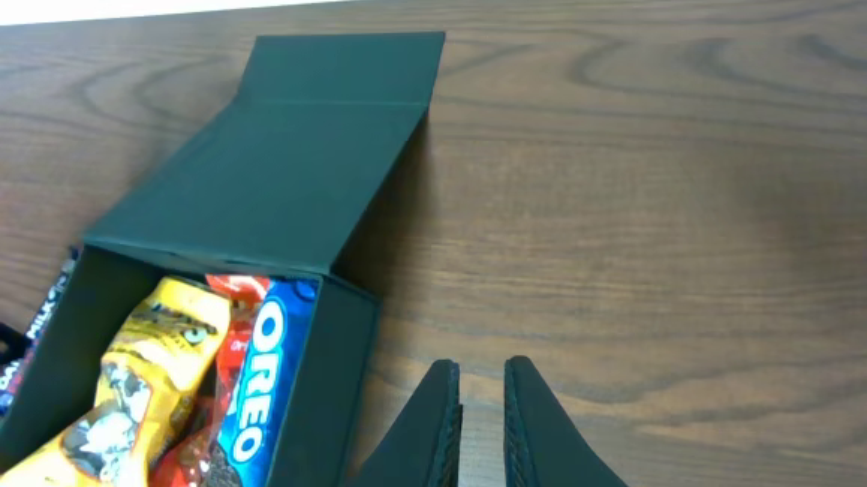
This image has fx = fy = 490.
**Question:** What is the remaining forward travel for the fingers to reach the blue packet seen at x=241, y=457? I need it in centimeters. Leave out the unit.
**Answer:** 10.9

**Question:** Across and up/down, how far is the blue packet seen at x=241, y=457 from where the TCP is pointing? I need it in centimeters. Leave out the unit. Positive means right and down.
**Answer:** [-12.6, +15.5]

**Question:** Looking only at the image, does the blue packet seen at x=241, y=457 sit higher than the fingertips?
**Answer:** no

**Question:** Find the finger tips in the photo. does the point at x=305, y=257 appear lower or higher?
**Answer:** higher

